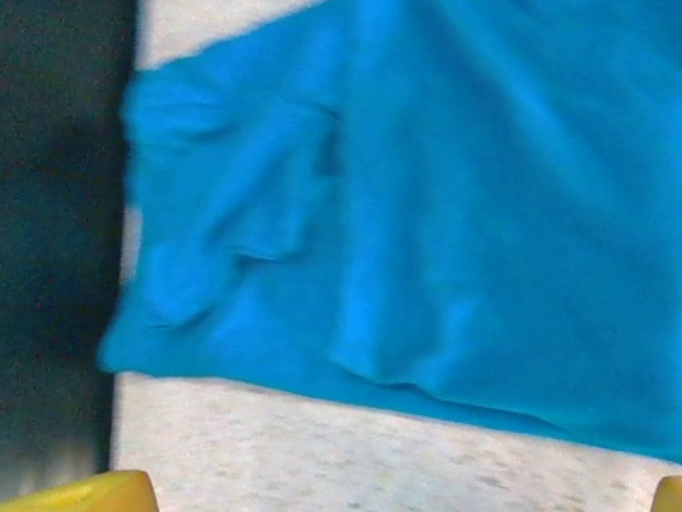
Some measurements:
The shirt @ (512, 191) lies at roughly nine inches from the camera.
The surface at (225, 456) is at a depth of fifteen inches.
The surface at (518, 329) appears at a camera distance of nine inches.
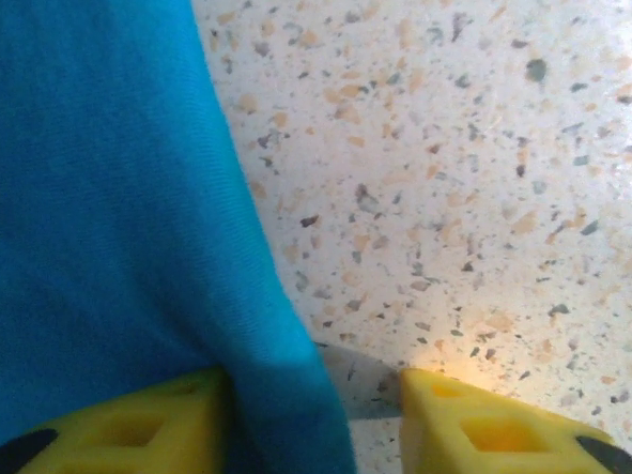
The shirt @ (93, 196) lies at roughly three inches from the camera.
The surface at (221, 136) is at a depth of three inches.
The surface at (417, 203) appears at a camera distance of three inches.
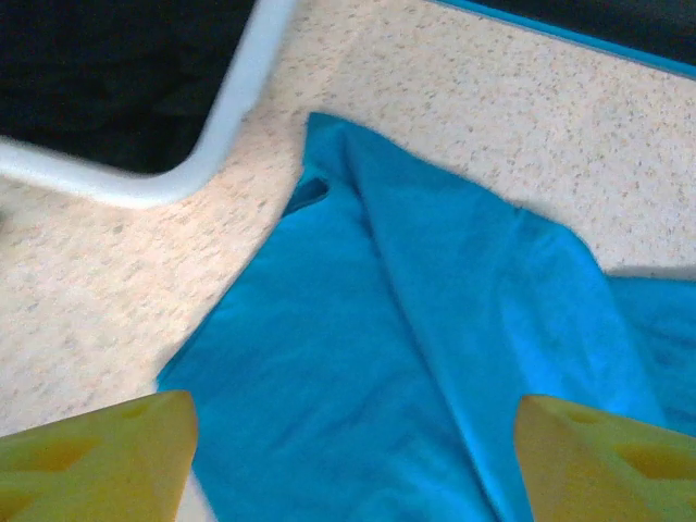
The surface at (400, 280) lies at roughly eleven inches from the camera.
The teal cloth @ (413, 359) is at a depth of eleven inches.
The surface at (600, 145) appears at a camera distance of thirteen inches.
